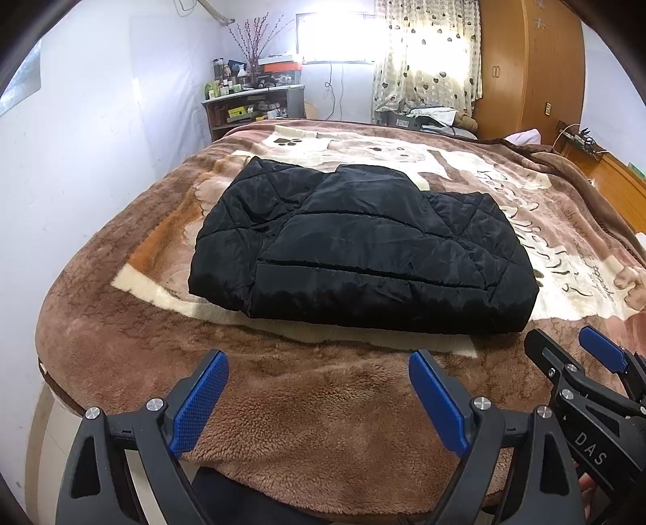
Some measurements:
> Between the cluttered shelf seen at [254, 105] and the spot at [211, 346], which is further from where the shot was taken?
The cluttered shelf seen at [254, 105] is further away.
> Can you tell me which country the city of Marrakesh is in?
Marrakesh is in Morocco.
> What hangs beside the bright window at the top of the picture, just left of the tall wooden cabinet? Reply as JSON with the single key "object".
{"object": "curtain"}
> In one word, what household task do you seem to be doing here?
Folding
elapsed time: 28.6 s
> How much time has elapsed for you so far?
28.6 seconds have elapsed.
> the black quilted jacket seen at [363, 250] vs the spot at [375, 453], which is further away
Looks like the black quilted jacket seen at [363, 250].
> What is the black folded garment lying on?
A brown blanket on the bed
